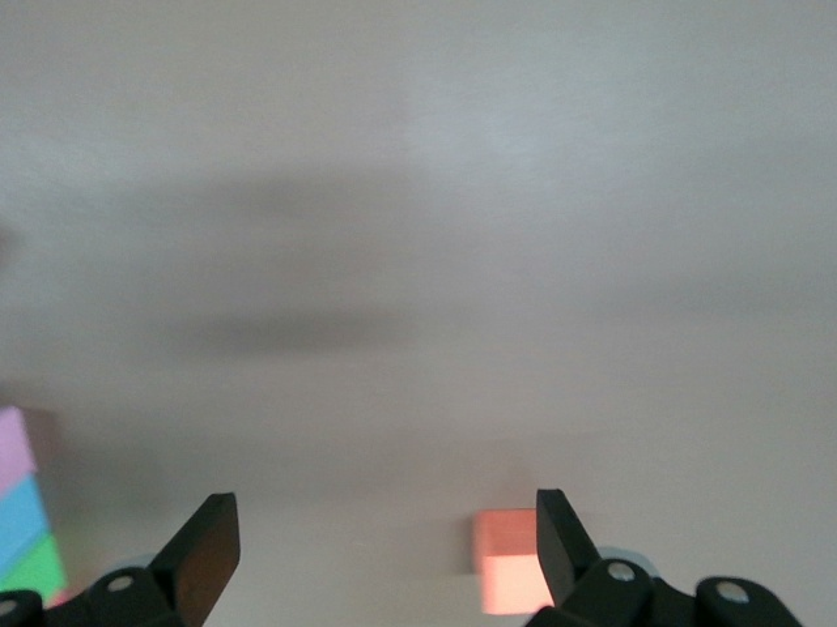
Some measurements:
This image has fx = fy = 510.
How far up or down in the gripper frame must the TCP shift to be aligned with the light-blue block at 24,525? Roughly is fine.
15 cm down
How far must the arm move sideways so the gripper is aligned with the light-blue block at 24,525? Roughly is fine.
32 cm left
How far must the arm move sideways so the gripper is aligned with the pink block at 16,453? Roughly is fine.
32 cm left
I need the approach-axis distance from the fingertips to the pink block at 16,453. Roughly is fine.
25 cm
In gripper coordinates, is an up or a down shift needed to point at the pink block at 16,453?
down
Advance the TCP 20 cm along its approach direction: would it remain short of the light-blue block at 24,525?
yes
